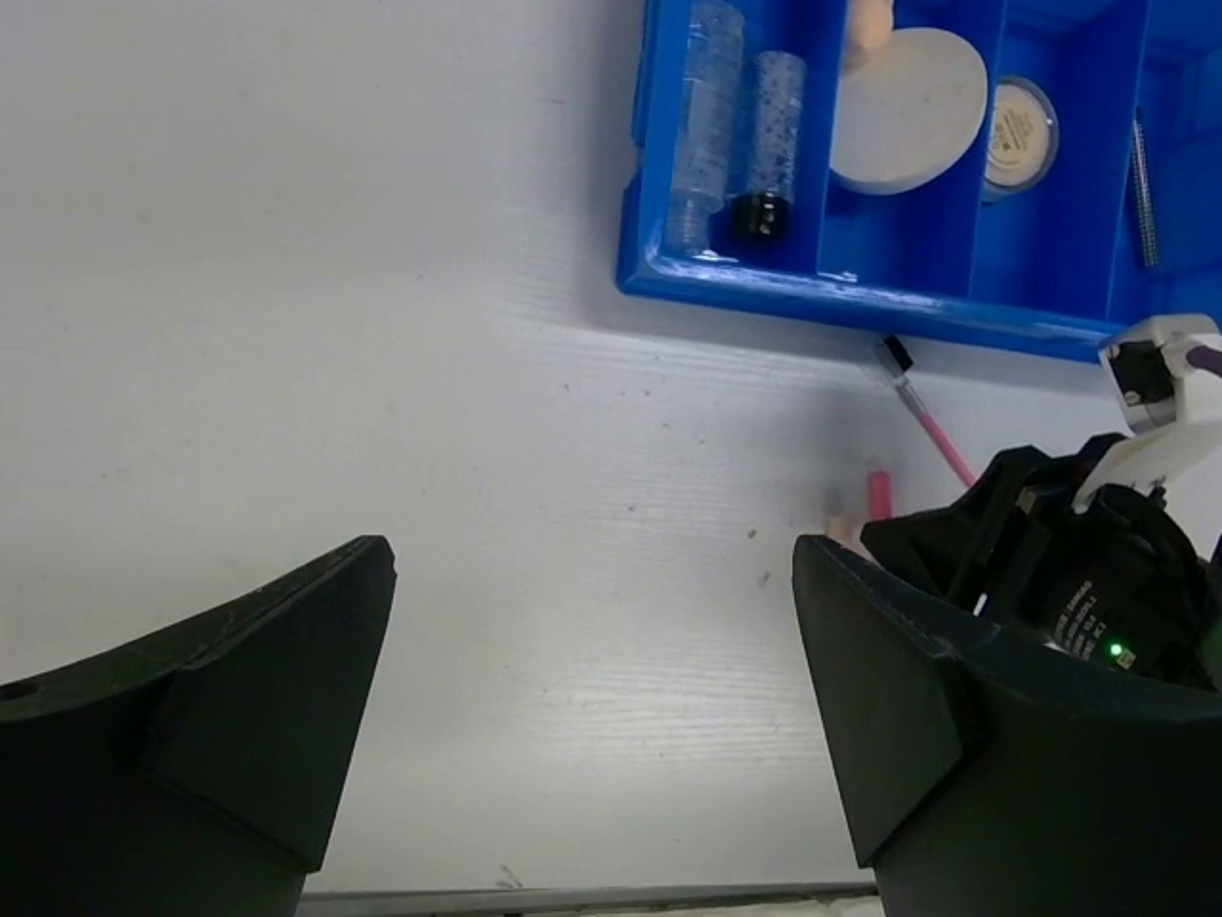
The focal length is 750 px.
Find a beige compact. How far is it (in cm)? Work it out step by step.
Position in the image: (1018, 130)
Edges: (1017, 192), (1031, 83)
Apparent span = √((1031 - 1017)² + (192 - 83)²) = 110 px
Physical span ≈ 5.9 cm
Depth = focal length × physical span / apparent span = 750 × 5.9 / 110 = 40.2 cm
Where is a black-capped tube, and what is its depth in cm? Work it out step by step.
Position in the image: (770, 144)
Edges: (757, 241), (784, 52)
Apparent span = √((784 - 757)² + (241 - 52)²) = 191 px
Physical span ≈ 9.2 cm
Depth = focal length × physical span / apparent span = 750 × 9.2 / 191 = 36.1 cm
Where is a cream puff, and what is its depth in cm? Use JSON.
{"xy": [911, 111], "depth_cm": 36.9}
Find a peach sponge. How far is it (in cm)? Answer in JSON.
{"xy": [871, 29], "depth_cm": 36.2}
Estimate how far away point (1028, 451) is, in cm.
30.5
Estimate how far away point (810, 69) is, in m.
0.368
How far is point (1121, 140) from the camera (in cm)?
38.7
